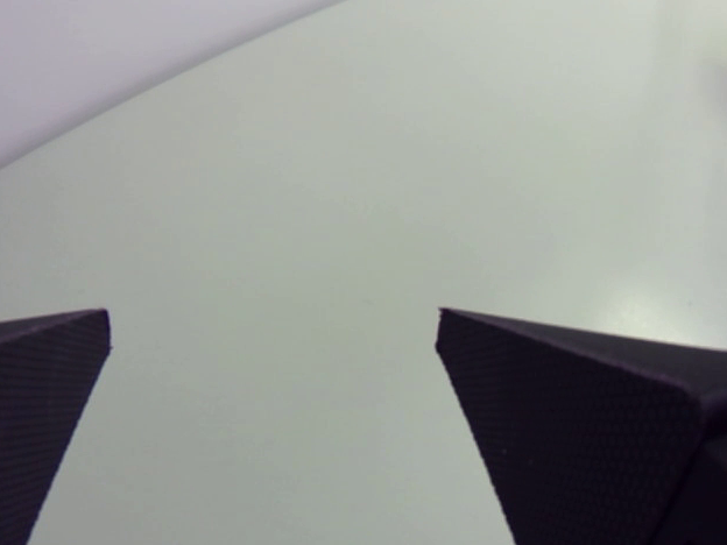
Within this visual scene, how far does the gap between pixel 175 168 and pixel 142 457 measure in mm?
284

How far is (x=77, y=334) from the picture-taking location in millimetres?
86

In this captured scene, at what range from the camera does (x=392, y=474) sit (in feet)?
0.95

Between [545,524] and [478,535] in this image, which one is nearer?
[545,524]

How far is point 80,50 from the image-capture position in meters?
0.51

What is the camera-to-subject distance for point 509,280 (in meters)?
0.36

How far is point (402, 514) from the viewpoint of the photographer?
10.74 inches

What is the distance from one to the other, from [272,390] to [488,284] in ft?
0.52

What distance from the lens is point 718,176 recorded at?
38.3 cm

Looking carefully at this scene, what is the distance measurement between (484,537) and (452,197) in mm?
253

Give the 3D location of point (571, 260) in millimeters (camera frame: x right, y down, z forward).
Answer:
(149, -4, 360)

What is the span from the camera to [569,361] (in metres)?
0.07

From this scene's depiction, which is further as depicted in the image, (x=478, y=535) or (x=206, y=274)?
(x=206, y=274)

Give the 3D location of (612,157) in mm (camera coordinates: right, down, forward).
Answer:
(217, -89, 414)

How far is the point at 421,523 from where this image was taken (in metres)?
0.27

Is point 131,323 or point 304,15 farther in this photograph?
point 304,15

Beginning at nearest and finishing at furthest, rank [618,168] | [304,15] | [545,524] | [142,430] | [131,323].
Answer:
1. [545,524]
2. [142,430]
3. [131,323]
4. [618,168]
5. [304,15]

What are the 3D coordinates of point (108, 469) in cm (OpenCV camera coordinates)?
(-15.6, 13.5, 29.9)

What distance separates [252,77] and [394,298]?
0.34 m

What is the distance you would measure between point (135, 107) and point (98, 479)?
0.43 metres

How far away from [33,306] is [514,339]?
0.42m

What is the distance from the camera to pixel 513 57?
1.712ft

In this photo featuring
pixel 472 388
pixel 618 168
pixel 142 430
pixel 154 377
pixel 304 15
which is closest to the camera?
pixel 472 388
